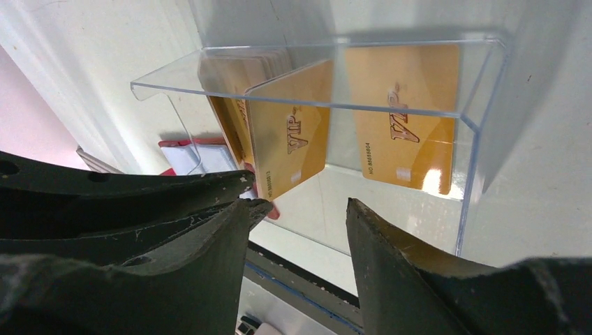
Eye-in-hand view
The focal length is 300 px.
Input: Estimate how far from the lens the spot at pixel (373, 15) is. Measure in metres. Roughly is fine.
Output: 0.14 m
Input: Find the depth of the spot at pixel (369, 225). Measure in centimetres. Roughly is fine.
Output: 10 cm
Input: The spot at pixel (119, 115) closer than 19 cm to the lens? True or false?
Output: False
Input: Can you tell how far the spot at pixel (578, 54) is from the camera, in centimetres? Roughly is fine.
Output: 11 cm
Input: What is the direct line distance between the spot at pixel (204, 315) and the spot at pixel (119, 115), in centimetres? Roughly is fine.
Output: 42 cm
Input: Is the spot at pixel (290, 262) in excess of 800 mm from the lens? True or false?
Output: False
